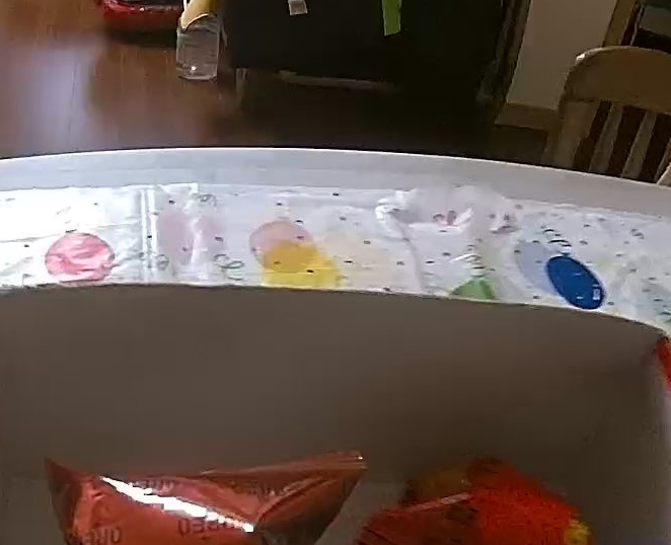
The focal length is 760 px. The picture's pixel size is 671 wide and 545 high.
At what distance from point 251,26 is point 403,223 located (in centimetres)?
142.3

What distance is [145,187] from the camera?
486 mm

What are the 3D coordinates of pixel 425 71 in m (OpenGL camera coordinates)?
(0.251, 0.539, -1.970)

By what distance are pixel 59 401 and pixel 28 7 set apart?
8.942 feet

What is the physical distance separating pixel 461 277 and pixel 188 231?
17.0cm

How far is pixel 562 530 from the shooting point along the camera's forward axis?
0.257 metres

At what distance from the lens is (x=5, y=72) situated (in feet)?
7.062

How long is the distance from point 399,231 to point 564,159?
510mm

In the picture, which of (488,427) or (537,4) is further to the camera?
(537,4)

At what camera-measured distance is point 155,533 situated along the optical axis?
138mm

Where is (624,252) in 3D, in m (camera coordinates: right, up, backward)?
(0.218, 0.023, -0.544)

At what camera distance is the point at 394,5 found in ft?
6.043

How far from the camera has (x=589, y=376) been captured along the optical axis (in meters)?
0.308

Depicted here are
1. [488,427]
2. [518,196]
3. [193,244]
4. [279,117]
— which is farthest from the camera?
[279,117]

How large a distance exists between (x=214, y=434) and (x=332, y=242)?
201mm

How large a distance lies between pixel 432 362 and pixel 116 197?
265mm

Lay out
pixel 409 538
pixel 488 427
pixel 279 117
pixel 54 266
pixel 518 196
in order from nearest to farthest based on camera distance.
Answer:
pixel 409 538 → pixel 488 427 → pixel 54 266 → pixel 518 196 → pixel 279 117

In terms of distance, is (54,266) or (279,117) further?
(279,117)

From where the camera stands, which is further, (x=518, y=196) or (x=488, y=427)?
(x=518, y=196)

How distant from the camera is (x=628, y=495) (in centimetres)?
30.6

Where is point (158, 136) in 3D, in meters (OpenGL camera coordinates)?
(-0.454, 0.372, -1.962)

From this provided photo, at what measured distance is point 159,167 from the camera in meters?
0.509

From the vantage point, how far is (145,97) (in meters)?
2.118
